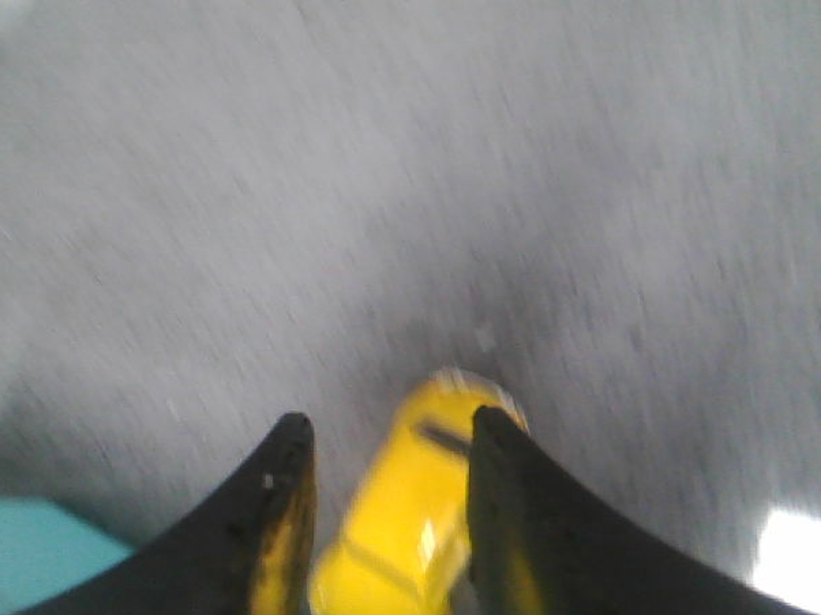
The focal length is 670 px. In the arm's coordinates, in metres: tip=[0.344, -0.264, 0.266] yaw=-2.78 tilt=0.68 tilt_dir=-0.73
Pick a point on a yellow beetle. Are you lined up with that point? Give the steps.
Yellow beetle: pixel (382, 580)
Spot straight below the gripper: (505, 481)
Offset right in the picture ≈ -0.035 m
Offset up in the picture ≈ -0.032 m
Picture right, in the arm's axes = (cos(yaw), sin(yaw)) = (cos(-2.78), sin(-2.78)) = (-0.935, -0.354)
Picture up, in the arm's axes = (-sin(yaw), cos(yaw)) = (0.354, -0.935)
Move = offset right × picture right + offset up × picture up = -0.035 × (-0.935, -0.354) + (-0.032) × (0.354, -0.935) = (0.021, 0.042) m
New position = tip + move = (0.344, -0.264) + (0.021, 0.042) = (0.365, -0.222) m
Distance to move = √(0.021² + 0.042²) = 0.047 m
Lined up (within 0.02 m)? 0.047 ≥ 0.02, so no
